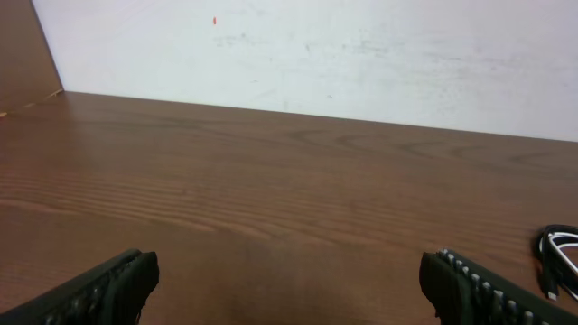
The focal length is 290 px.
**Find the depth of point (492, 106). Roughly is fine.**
The z-distance from the camera to point (492, 106) is 57 centimetres.

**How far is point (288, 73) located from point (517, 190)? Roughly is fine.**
Point (288, 73) and point (517, 190) are 43 centimetres apart.

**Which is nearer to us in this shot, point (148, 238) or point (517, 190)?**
Measured from the camera, the closer of point (148, 238) and point (517, 190) is point (148, 238).

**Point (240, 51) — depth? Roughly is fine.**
The distance from the camera to point (240, 51) is 56 centimetres.

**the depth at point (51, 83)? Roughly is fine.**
Looking through the camera, point (51, 83) is about 60 centimetres away.

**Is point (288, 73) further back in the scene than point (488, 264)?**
yes

